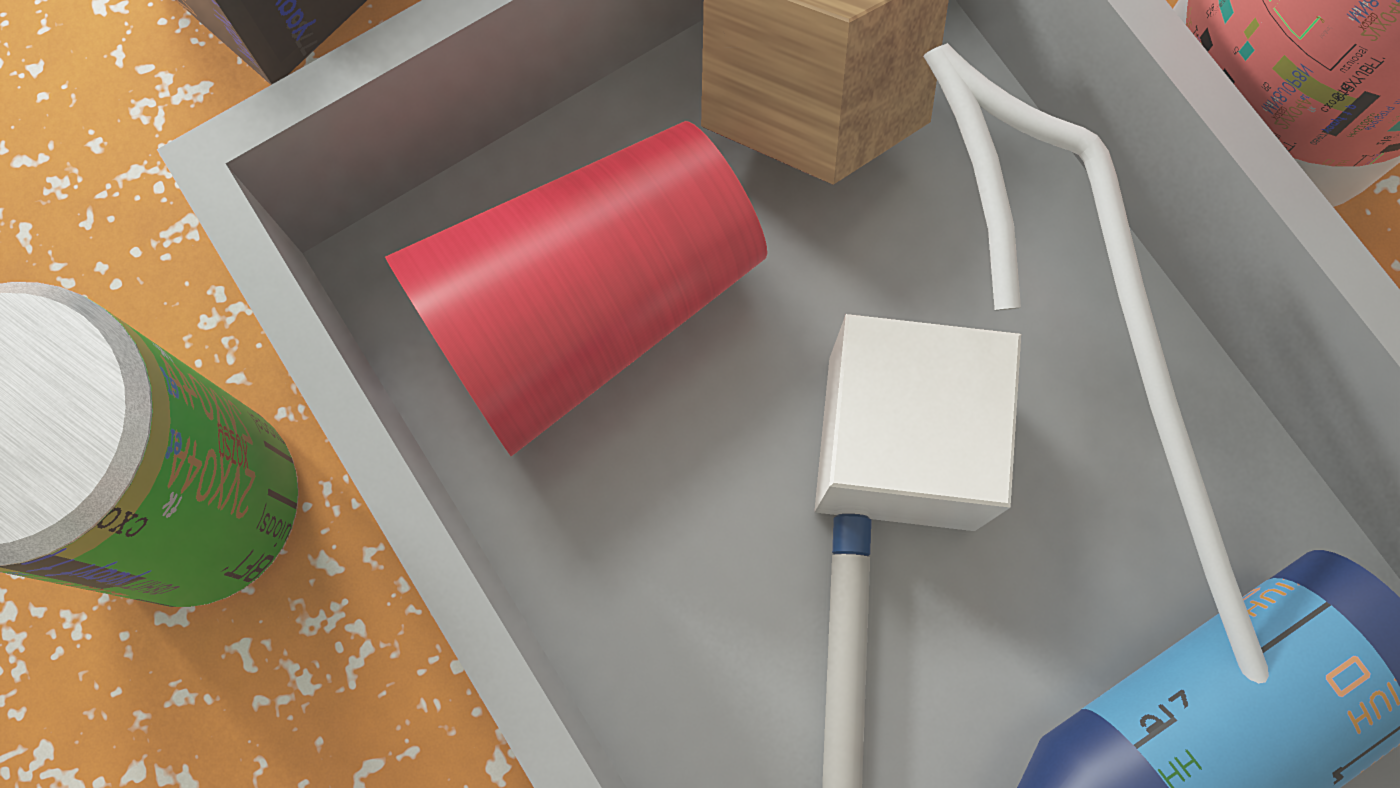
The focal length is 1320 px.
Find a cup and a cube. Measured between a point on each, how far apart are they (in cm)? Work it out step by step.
Cup: at (581, 276), depth ≈ 36.2 cm
Cube: at (919, 423), depth ≈ 36.5 cm
Gap across the image ≈ 10.2 cm
Depth gap = 36.5 − 36.2 = 0.3 cm
Straight-line distance = √(gap across the image² + depth gap²) = √(10.2² + 0.3²) = 10.2 cm
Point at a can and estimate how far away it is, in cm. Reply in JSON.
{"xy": [129, 461], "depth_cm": 29.4}
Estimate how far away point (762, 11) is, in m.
0.375
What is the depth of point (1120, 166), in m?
0.415
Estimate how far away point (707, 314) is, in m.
0.424
